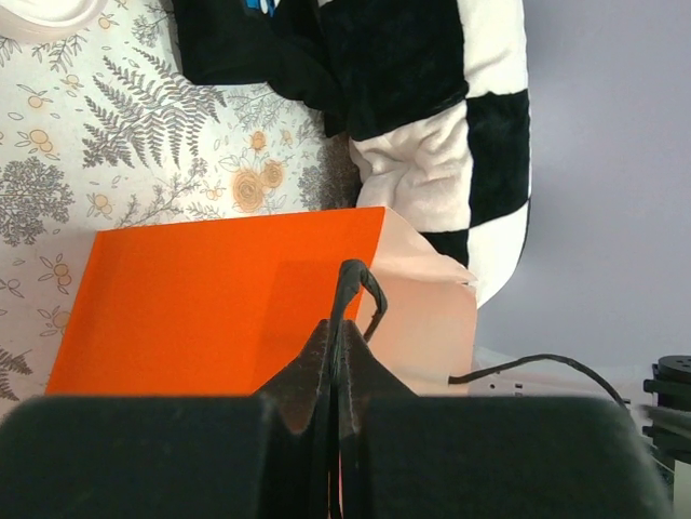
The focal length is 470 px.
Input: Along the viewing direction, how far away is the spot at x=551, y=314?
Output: about 32.8 inches
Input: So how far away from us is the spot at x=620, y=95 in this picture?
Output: about 25.4 inches
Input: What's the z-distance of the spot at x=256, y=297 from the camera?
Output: about 9.0 inches
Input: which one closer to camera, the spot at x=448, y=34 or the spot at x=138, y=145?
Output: the spot at x=138, y=145
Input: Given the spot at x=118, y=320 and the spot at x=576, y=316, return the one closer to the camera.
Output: the spot at x=118, y=320
